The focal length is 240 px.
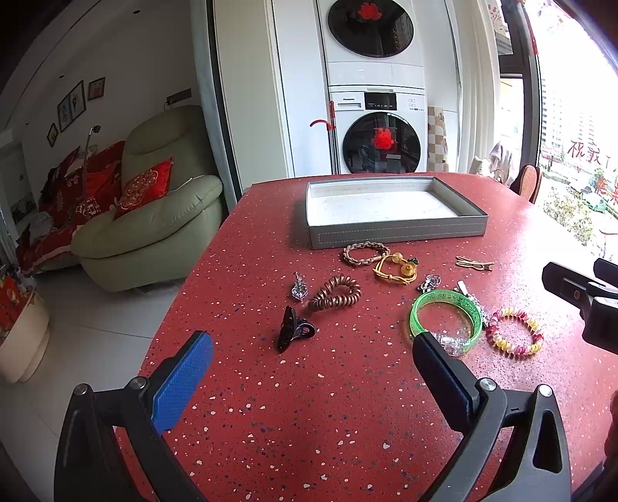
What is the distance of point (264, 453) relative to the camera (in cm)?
13.1

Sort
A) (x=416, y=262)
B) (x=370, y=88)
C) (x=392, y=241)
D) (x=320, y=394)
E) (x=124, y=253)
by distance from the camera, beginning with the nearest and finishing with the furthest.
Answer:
(x=320, y=394), (x=416, y=262), (x=392, y=241), (x=124, y=253), (x=370, y=88)

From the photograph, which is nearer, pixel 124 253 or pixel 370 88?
pixel 124 253

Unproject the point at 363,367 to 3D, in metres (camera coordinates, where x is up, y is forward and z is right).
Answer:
(-0.087, 0.185, 0.044)

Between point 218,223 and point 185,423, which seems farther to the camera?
point 218,223

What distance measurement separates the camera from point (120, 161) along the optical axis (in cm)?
128.3

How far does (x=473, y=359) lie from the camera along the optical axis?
0.166 metres

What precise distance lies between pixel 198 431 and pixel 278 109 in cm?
118.7

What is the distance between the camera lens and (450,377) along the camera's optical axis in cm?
7.1

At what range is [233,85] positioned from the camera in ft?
2.831

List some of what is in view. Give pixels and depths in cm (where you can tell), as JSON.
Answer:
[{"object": "brown coil hair tie", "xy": [335, 293]}, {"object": "red speckled table", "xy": [309, 417], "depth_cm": 15.4}, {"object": "braided bracelet", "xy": [365, 253]}, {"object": "yellow cord bracelet", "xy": [396, 268]}]

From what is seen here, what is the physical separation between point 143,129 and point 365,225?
72.90 inches

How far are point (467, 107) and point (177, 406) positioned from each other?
1.649 metres

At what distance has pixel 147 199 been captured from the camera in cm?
108.5

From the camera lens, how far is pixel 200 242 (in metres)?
1.012

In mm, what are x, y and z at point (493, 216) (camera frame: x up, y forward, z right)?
(96, 374, 369)

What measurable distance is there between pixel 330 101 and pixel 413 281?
1133 millimetres

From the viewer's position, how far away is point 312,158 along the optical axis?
1397 millimetres
